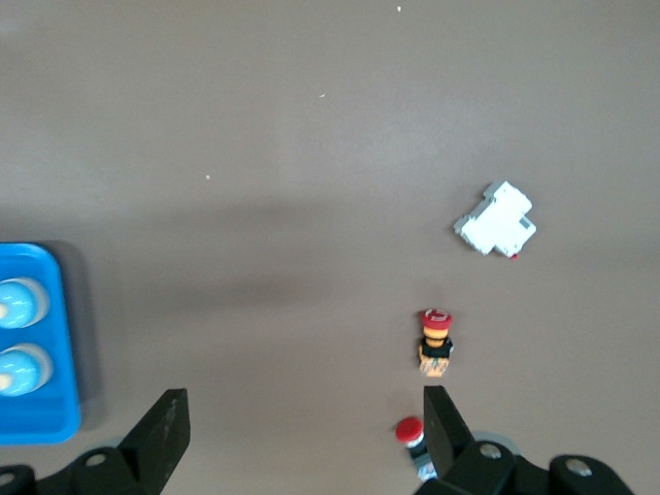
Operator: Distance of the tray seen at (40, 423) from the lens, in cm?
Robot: about 52.5 cm
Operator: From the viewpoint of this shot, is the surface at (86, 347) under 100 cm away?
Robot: yes
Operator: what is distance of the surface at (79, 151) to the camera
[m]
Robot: about 0.479 m
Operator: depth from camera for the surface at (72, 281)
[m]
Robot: about 0.507 m
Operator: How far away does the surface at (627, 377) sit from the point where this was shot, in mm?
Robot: about 520 mm
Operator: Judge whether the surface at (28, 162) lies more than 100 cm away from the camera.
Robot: no
